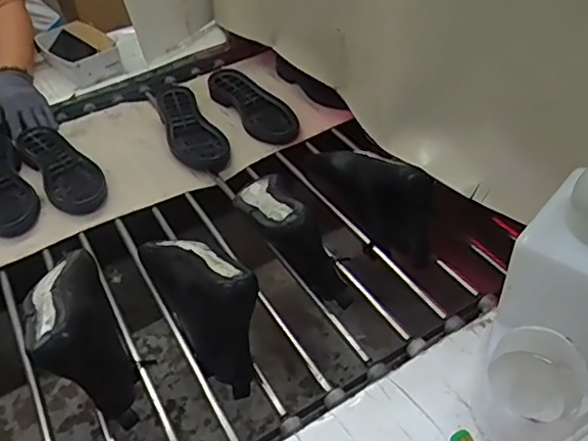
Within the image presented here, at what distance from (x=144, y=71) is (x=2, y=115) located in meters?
0.28

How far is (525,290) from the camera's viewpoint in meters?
0.55

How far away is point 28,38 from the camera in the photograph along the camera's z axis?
1189mm

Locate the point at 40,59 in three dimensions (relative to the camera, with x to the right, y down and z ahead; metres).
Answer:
(-0.541, -0.343, 1.227)

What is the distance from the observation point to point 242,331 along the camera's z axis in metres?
0.66

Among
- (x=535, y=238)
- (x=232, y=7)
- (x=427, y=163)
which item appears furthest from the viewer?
(x=232, y=7)

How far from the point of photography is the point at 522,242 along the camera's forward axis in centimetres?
52.7

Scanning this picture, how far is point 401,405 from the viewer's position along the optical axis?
0.58m

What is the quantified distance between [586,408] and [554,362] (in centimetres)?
5.0

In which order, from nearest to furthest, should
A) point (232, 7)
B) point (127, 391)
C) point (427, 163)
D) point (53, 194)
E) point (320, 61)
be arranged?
point (127, 391), point (427, 163), point (53, 194), point (320, 61), point (232, 7)

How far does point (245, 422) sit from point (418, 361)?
0.29 meters

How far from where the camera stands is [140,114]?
1112 millimetres

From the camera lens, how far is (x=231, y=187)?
93.6 cm

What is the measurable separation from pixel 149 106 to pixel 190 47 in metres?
0.22

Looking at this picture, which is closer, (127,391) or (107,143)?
(127,391)

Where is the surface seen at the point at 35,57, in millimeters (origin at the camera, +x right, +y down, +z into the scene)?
(-541, -340, 1204)

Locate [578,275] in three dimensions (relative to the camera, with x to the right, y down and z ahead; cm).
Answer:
(24.8, 4.8, 50.3)

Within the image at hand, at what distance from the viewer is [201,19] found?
1.31 m

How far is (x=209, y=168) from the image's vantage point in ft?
3.18

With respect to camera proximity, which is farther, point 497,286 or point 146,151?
point 146,151

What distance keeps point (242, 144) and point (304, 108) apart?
0.504 feet

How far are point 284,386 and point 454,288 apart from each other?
0.28 meters

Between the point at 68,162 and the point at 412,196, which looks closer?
the point at 412,196
